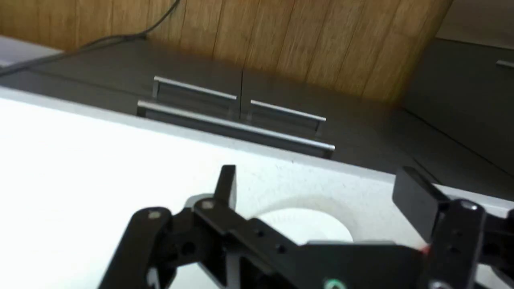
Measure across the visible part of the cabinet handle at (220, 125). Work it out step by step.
Actual span ~ 31.1 cm
Edge pixels: (137, 107), (333, 150)
Apparent span = sqrt((333 - 137)**2 + (150 - 107)**2) = 201 px
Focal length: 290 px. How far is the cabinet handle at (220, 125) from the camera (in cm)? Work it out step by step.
Distance from the camera = focal length * actual span / apparent span = 290 * 31.1 / 201 = 44.9 cm
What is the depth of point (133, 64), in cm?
73.4
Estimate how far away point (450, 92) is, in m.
0.961
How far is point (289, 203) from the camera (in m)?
0.431
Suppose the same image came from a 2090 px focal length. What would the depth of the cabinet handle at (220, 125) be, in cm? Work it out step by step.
Distance from the camera = focal length * actual span / apparent span = 2090 * 31.1 / 201 = 323.4 cm
